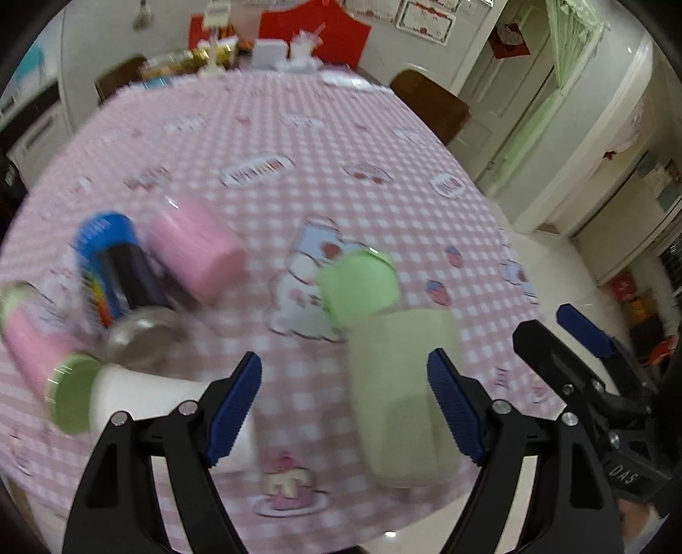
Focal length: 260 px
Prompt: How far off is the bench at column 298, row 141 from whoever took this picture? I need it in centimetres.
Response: Somewhere near 35.0 cm.

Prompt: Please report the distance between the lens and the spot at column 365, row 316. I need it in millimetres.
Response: That's 178 mm.

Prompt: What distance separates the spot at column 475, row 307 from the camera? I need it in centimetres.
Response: 26.9 cm from the camera.

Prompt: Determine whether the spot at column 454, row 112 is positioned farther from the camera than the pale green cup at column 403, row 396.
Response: Yes.

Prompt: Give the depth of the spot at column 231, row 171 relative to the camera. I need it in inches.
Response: The depth is 11.1 in.

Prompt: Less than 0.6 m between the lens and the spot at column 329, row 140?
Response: Yes.

